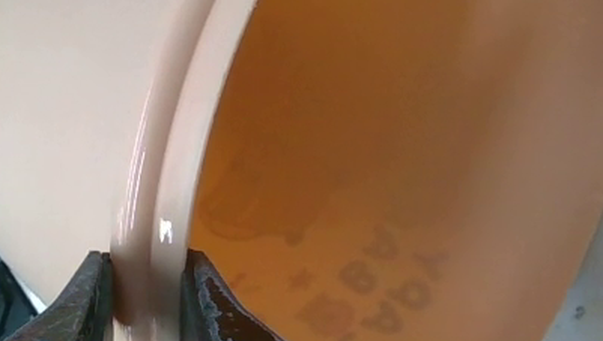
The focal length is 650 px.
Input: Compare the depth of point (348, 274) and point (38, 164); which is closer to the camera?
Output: point (38, 164)
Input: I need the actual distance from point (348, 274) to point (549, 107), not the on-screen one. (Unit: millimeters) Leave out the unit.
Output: 107
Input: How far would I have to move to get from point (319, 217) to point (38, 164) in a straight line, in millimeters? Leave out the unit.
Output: 140
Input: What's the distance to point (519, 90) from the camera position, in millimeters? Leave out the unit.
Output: 284
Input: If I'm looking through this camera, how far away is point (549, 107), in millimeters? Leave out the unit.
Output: 287
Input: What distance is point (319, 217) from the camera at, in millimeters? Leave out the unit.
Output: 271
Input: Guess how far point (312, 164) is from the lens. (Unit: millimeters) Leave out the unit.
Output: 271
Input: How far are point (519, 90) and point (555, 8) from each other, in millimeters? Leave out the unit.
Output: 34
